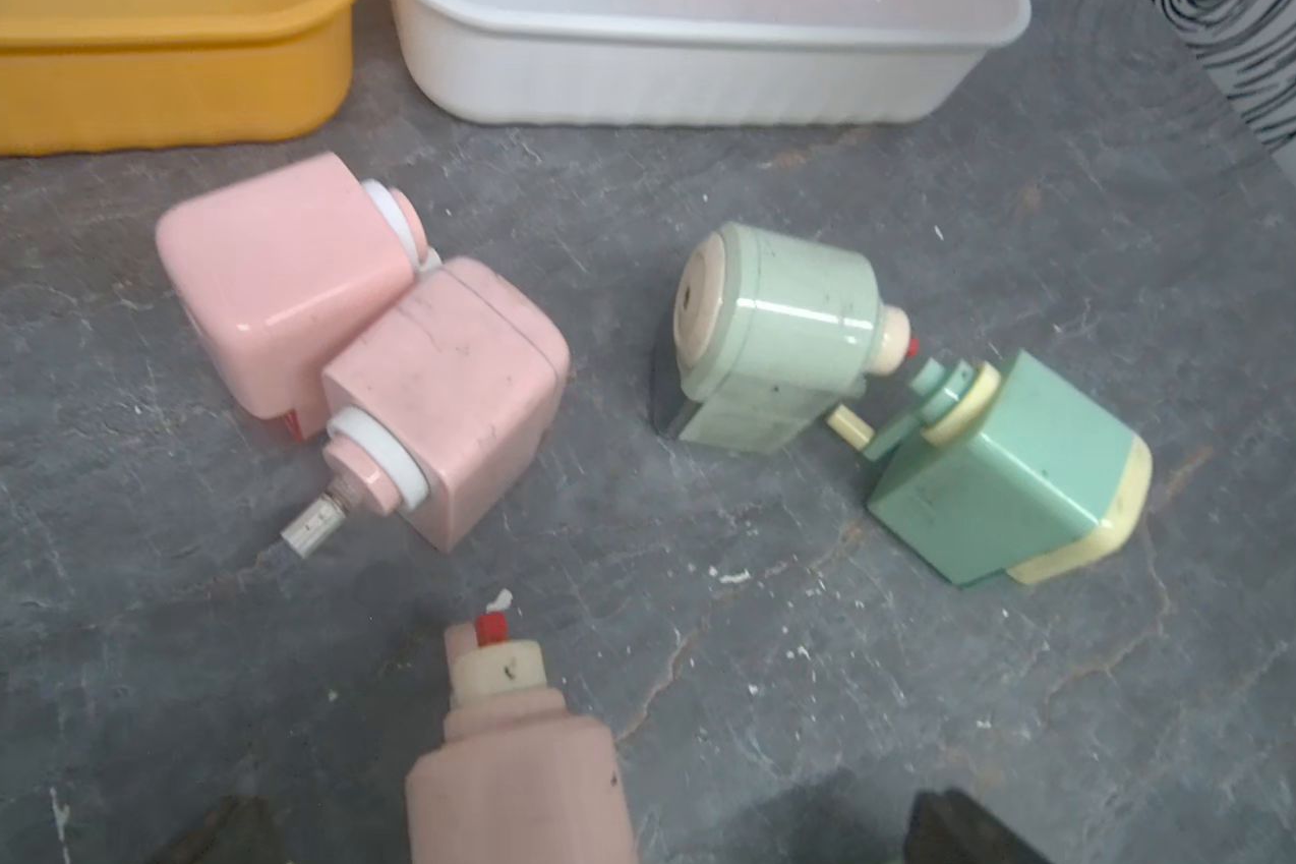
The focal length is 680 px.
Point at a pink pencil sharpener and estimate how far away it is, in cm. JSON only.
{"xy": [448, 384], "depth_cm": 20.3}
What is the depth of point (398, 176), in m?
0.33
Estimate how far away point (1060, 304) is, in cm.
39.5
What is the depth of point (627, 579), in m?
0.28
